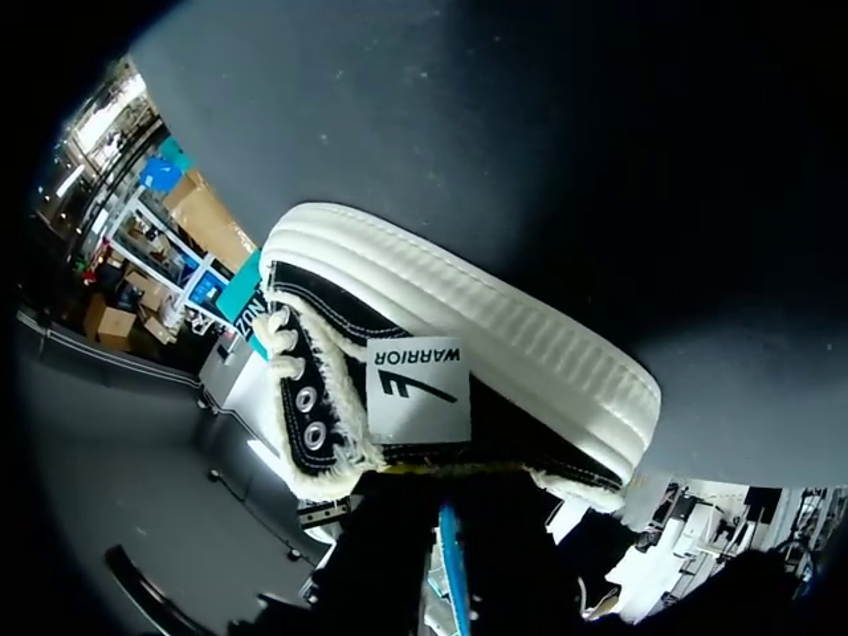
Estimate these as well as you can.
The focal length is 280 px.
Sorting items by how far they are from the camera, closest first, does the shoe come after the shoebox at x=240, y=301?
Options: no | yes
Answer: no
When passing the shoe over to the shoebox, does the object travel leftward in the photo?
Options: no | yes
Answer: yes
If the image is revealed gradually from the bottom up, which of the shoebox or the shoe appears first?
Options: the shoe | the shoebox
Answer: the shoe
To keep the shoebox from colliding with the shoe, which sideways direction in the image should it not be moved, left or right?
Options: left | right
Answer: right
